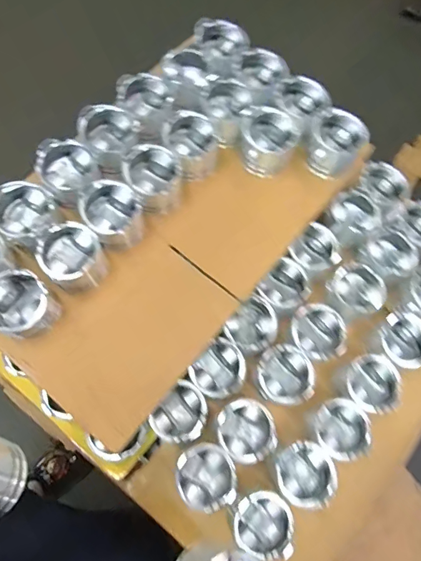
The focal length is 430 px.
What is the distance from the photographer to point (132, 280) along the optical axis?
758 millimetres

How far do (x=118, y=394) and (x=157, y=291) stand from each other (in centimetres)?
18.3

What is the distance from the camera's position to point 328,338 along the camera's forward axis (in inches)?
30.25

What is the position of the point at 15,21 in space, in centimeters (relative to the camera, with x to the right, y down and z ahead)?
(-60.1, -80.0, 134.4)

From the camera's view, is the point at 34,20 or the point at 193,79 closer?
the point at 193,79

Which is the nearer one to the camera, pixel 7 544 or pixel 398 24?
pixel 7 544

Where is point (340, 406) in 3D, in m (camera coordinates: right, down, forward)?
(0.214, 0.207, 0.716)

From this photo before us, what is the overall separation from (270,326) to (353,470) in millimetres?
382

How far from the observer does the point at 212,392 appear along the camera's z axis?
69.8 centimetres

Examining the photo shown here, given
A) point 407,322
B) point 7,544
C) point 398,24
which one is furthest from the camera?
point 398,24

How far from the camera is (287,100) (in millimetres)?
804

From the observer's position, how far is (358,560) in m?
1.145

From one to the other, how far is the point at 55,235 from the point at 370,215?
0.587 m

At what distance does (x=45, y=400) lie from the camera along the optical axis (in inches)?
26.59

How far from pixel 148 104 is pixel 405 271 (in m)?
0.564

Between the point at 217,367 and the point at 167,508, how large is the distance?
0.801ft

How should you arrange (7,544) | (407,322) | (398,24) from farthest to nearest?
(398,24) → (407,322) → (7,544)

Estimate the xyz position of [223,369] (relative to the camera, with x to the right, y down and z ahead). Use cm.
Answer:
(2.4, 15.9, 77.4)

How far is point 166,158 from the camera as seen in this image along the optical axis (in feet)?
2.387

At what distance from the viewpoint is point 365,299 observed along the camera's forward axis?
0.781 meters

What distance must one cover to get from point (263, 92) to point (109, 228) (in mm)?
371

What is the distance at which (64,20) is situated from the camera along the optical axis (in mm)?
1378
